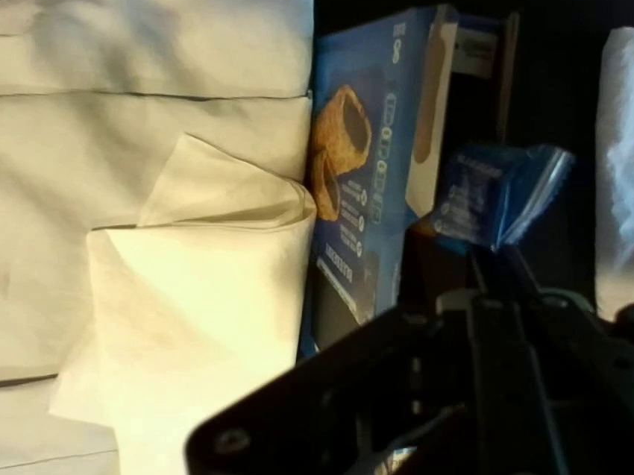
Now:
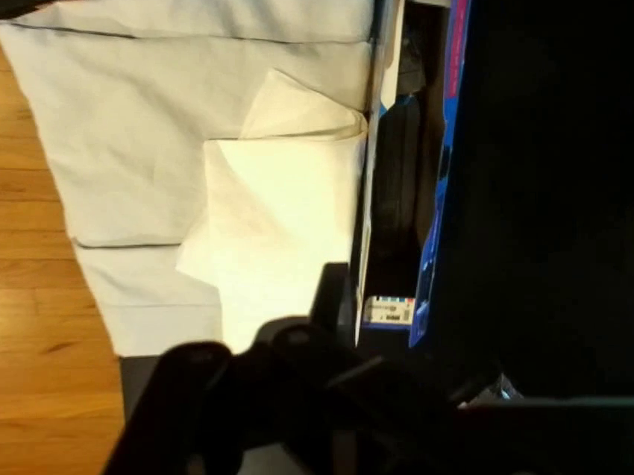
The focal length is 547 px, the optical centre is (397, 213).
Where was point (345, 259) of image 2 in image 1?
[287, 370]
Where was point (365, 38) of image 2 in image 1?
[303, 92]
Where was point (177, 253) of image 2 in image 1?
[51, 389]
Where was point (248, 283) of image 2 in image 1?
[157, 416]
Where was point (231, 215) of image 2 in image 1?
[130, 330]
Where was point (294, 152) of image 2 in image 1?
[219, 241]
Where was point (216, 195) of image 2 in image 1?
[107, 305]
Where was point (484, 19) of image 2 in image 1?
hidden
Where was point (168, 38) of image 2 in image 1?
[27, 95]
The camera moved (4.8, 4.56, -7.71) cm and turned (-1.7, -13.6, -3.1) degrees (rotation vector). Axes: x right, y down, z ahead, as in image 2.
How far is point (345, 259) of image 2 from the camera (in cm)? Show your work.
Match in image 1: (287, 370)
Lens distortion: small
Corrected for the turn = (287, 370) rotated by (1.7, 13.6, 3.1) degrees = (411, 347)
Parallax in y = 347 − 259 = 88 px
Pixels from centre = 347 − 213 = 134 px
Depth = (focal length × move down − pixels from centre × move ahead) / parallax = (547 × 4.56 − 134 × (-7.71)) / 88 = (2494.32 − (-1033.14)) / 88 = 3527.46 / 88 = 40.1 cm
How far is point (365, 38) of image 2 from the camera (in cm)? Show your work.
Match in image 1: (303, 92)
Lens distortion: small
Corrected for the turn = (303, 92) rotated by (1.7, 13.6, 3.1) degrees = (441, 75)
Parallax in x = 441 − 365 = 76 px
Pixels from centre = 441 − 397 = 44 px
Depth = (focal length × move right − pixels from centre × move ahead) / parallax = (547 × 4.8 − 44 × (-7.71)) / 76 = (2625.6 − (-339.24)) / 76 = 2964.84 / 76 = 39.0 cm
